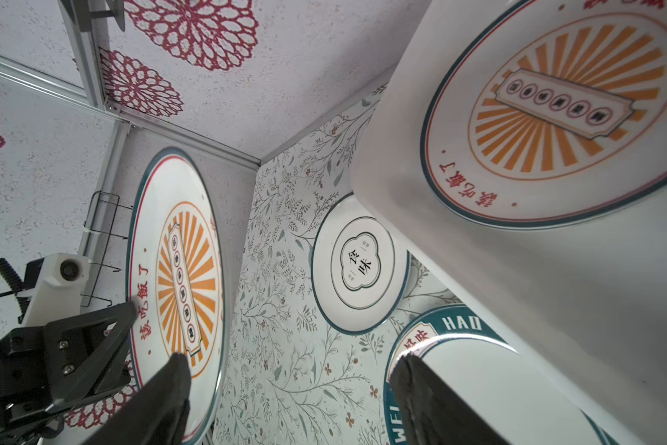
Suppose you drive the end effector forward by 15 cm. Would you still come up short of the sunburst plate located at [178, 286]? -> No
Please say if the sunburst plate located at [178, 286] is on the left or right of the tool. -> Left, as far as I can tell.
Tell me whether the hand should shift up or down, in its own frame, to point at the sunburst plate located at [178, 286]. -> Shift down.
